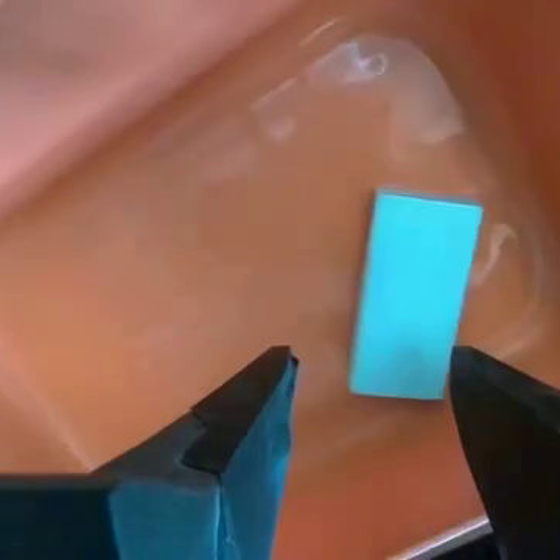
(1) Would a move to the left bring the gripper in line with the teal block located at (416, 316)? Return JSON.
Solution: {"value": false}
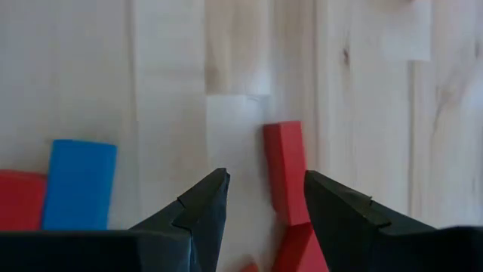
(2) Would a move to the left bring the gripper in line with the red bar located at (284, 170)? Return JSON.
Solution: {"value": false}
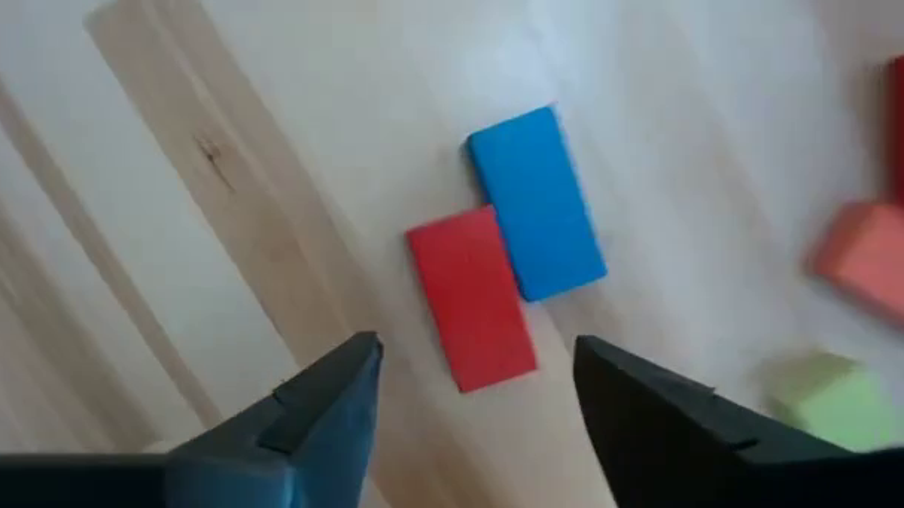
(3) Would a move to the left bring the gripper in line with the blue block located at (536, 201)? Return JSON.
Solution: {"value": false}
